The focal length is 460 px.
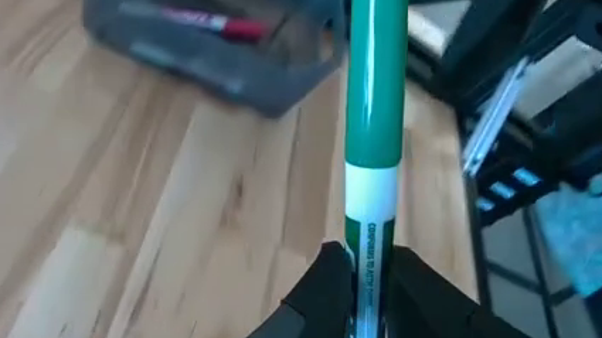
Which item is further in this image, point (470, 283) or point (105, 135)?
point (470, 283)

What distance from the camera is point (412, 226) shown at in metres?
0.45

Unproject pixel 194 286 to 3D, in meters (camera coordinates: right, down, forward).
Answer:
(-0.068, 0.076, 0.297)

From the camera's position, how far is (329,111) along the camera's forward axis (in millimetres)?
468

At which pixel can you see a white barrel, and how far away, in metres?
(371, 193), 0.092 metres

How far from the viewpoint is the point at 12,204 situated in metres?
0.27

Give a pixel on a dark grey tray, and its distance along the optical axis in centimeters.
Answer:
(190, 51), 35.8 centimeters

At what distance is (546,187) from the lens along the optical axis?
27.34 inches

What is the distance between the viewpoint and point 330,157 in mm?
433

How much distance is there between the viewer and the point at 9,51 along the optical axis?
0.32 metres

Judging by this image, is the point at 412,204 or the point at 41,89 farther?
the point at 412,204

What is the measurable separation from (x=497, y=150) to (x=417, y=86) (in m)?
0.17

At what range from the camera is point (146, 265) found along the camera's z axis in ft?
0.95

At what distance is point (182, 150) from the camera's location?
0.35 m

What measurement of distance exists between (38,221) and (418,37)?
0.51 m

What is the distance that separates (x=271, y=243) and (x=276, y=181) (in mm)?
57

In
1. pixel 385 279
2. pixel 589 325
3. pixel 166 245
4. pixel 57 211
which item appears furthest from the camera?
pixel 589 325

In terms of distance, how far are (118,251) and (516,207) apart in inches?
25.45

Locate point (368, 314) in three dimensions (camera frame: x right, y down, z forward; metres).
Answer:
(0.015, 0.032, 0.097)
